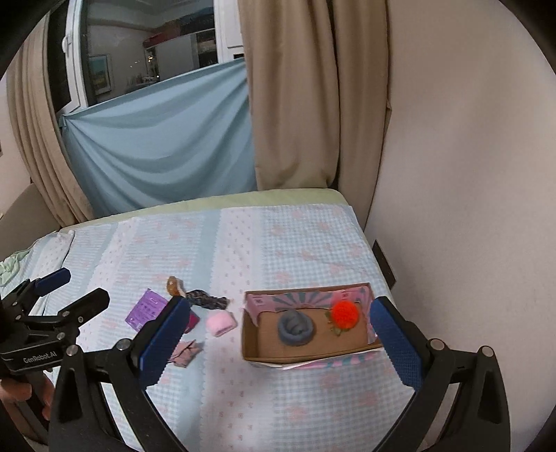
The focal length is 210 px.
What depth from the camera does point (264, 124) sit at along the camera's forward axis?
0.788 metres

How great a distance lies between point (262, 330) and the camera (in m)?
0.514

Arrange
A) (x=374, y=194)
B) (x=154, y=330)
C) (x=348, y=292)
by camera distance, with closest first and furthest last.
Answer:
(x=154, y=330) < (x=348, y=292) < (x=374, y=194)

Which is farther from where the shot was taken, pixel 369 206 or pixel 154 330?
pixel 369 206

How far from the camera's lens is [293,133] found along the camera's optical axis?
820 mm

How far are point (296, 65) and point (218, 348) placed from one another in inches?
38.44

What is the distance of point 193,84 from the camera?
0.761 meters

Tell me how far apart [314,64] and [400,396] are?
1066 millimetres

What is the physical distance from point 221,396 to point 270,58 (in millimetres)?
1087

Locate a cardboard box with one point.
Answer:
[309,353]

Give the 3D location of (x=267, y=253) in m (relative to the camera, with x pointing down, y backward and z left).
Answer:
(0.056, -0.712, 0.037)

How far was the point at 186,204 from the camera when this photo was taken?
0.945 meters

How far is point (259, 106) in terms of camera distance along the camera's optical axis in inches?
29.17

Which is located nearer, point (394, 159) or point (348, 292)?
point (348, 292)

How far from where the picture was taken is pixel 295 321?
0.474 metres

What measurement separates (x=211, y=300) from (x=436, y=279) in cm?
70.5

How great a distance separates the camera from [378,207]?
92.8 centimetres

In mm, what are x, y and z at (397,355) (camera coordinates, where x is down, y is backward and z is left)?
(53, -74, -53)
